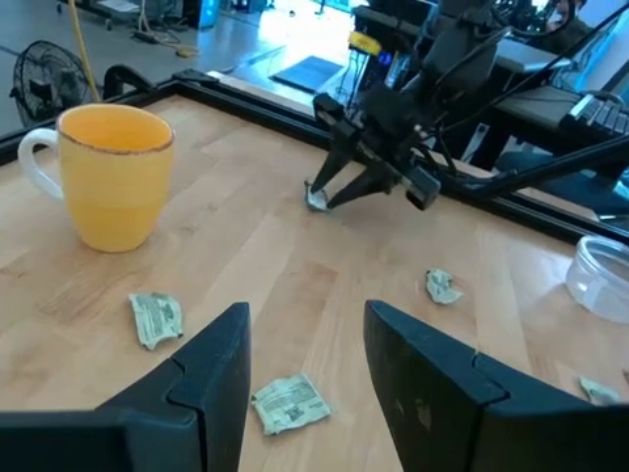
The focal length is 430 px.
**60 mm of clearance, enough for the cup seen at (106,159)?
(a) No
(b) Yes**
a

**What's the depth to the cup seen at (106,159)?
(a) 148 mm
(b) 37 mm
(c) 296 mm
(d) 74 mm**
c

